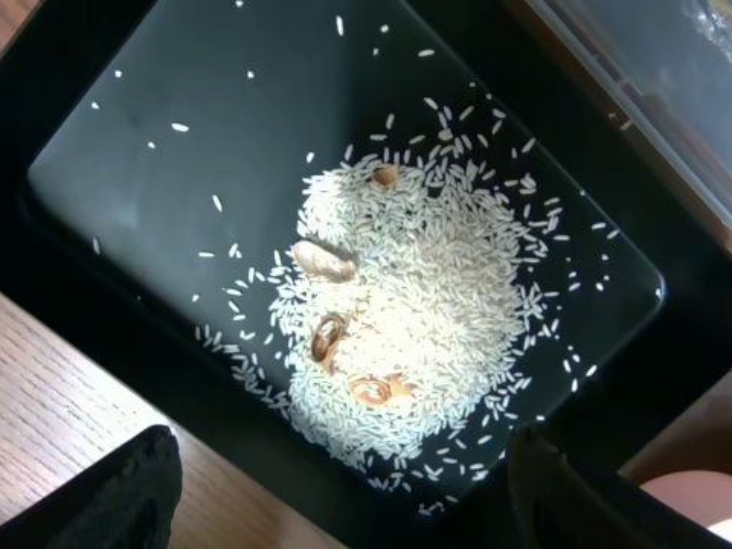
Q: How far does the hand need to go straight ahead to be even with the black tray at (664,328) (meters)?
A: Estimated 0.120 meters.
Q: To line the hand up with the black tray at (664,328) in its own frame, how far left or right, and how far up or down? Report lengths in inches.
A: The gripper should go 5.8 inches right and 1.9 inches down.
